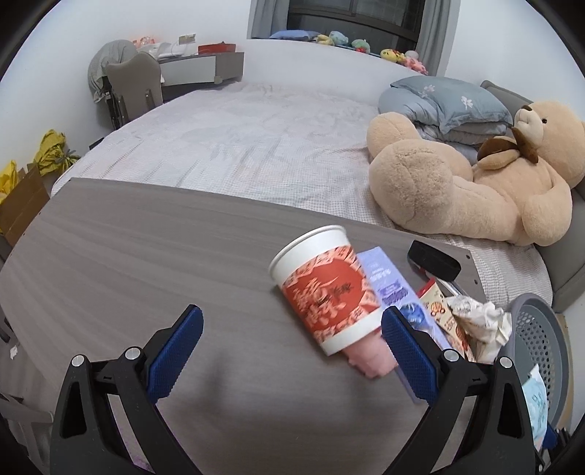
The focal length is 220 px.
Q: Exceeds 88 mm in width: the paper cup? Write 1 for yes and 0 for no.
A: 0
Q: Guess how far the grey wooden board @ x=112, y=259 is from the lens. A rough figure will do.
A: 195 mm.
Q: how far away is the paper cup from the camera in this shot
A rough figure will do.
A: 148 mm.
